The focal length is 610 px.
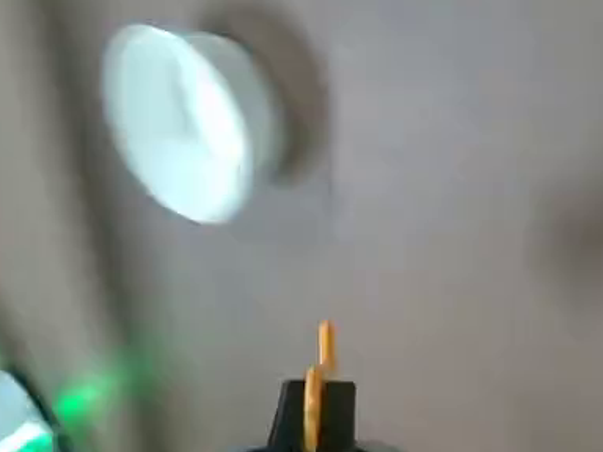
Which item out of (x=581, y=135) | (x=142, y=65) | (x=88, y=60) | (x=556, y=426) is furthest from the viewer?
(x=88, y=60)

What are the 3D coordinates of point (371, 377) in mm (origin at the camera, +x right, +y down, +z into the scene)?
(47, 100, 406)

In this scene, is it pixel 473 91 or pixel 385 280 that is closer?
pixel 473 91

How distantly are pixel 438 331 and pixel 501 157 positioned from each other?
0.388 feet

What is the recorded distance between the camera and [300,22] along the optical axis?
0.33 meters

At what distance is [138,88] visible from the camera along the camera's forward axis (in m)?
0.37

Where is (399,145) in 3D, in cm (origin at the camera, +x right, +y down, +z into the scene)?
(5.2, -4.3, 31.6)

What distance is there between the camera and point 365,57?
30.9cm

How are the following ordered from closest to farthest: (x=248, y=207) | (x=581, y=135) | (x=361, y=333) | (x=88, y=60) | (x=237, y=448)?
(x=581, y=135) < (x=361, y=333) < (x=248, y=207) < (x=88, y=60) < (x=237, y=448)

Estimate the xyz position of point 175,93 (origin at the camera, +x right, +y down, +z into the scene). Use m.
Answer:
(-0.077, -0.082, 0.380)

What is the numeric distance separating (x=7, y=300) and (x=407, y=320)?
28.11 inches

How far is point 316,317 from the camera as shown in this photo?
1.384 ft

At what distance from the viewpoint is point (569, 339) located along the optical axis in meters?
0.29

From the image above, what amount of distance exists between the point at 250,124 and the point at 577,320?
7.80 inches

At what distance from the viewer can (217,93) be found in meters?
0.38

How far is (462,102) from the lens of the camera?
0.28 metres

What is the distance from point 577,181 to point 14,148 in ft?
1.95

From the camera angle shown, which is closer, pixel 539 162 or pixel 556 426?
pixel 539 162

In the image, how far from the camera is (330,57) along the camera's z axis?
324 mm

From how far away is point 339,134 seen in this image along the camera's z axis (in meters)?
0.34

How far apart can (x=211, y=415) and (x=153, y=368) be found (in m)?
0.09

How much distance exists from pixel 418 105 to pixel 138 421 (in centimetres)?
56.5

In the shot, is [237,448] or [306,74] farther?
[237,448]
